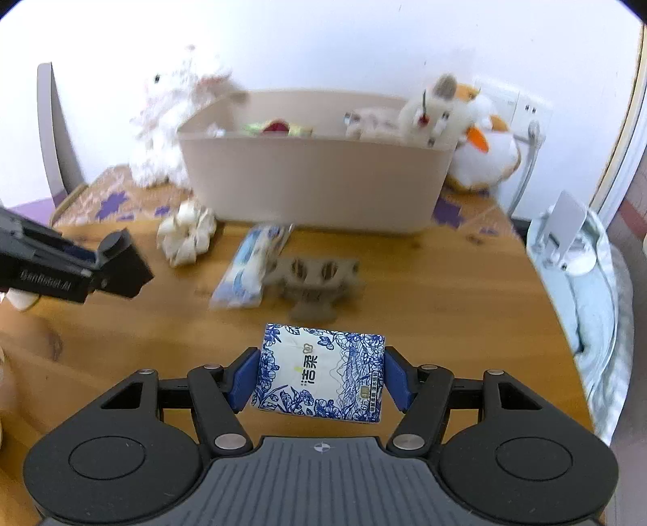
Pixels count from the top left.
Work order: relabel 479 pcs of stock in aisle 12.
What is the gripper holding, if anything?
It is holding a small rectangular packet with a blue floral pattern on white between its jaws.
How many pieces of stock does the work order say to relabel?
The work order says to relabel 479 pcs.
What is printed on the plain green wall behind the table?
Nothing; the wall is white, not green.
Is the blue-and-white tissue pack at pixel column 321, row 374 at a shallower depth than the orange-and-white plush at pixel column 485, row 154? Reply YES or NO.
YES
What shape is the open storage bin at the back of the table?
It is a long rectangular box with rounded corners.
